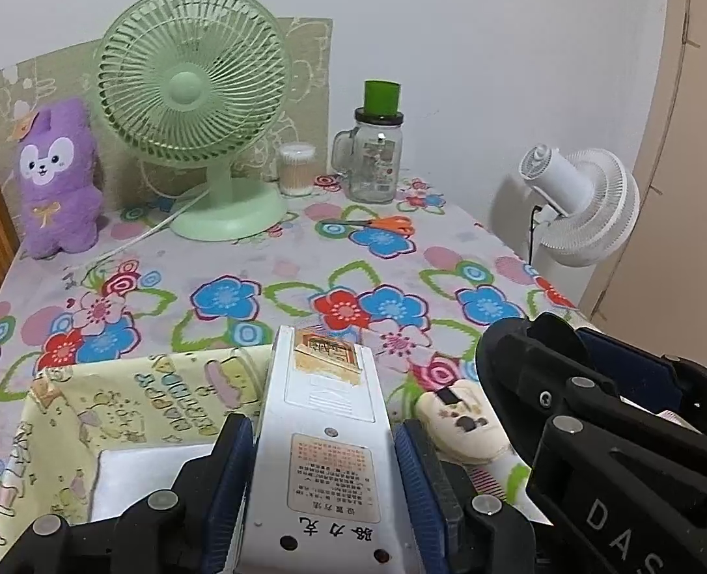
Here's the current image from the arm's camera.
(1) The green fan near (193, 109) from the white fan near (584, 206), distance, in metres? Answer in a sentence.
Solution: As the crow flies, the green fan near (193, 109) to the white fan near (584, 206) is 0.762 m.
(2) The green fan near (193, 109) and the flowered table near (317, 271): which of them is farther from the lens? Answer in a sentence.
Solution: Checking the green fan near (193, 109) against the flowered table near (317, 271), the farther from the camera turns out to be the flowered table.
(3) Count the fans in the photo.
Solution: There are two fans.
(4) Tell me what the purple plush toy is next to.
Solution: The purple plush toy is next to the green fan.
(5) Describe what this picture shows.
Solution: A black gripper holds a white remote-like device near a yellow cartoon-print box on a table with a flowered cloth, with a green fan, a purple plush toy, a glass jar and orange-handled scissors behind it and a white fan off to the right.
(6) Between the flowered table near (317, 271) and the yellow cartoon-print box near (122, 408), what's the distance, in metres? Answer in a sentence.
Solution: The vector from the flowered table near (317, 271) to the yellow cartoon-print box near (122, 408) has a length of 0.277 m.
